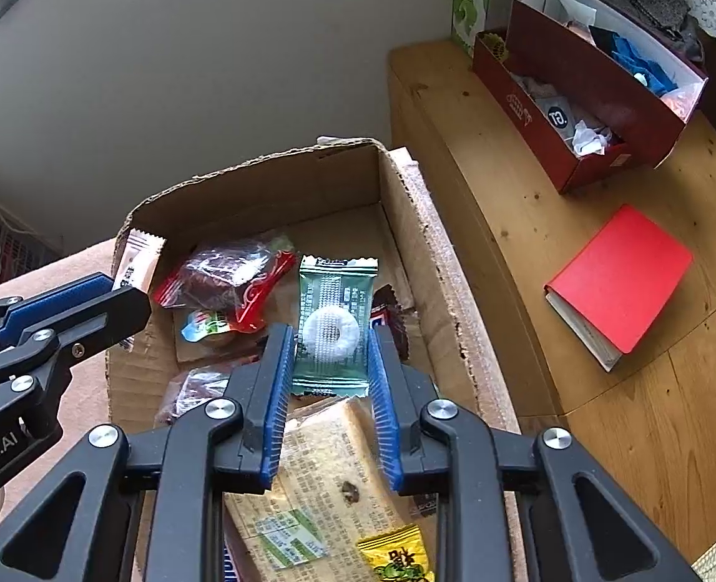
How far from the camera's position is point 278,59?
59.2cm

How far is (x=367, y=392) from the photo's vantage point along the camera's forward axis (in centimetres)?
12.4

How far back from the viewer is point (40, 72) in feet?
1.33

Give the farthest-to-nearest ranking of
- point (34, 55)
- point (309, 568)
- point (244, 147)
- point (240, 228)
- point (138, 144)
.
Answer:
point (244, 147)
point (138, 144)
point (34, 55)
point (240, 228)
point (309, 568)

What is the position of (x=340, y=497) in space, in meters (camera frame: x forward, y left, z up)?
(0.165, 0.006, -0.099)

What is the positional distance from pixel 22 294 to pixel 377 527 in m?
0.36

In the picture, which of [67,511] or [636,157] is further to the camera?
[636,157]

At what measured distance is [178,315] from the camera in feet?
0.78

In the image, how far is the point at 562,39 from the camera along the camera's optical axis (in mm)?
397

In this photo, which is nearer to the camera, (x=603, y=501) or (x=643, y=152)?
(x=603, y=501)

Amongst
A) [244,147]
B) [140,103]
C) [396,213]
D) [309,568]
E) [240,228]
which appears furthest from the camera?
[244,147]

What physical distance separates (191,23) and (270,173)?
1.590 ft

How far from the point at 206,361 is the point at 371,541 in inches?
5.78

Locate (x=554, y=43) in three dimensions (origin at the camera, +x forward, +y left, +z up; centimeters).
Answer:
(41.5, -29.3, 33.9)

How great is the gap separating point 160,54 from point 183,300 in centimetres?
53.6

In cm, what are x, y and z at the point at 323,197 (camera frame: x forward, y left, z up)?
(23.7, 2.2, 5.9)

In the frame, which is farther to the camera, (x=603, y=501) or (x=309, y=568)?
(x=309, y=568)

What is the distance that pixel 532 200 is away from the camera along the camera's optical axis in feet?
1.69

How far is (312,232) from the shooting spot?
0.25 m

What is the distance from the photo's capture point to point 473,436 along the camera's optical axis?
7.7 cm

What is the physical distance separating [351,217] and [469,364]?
13.3cm

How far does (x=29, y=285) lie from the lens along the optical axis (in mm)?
266

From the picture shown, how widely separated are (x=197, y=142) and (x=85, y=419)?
0.65m
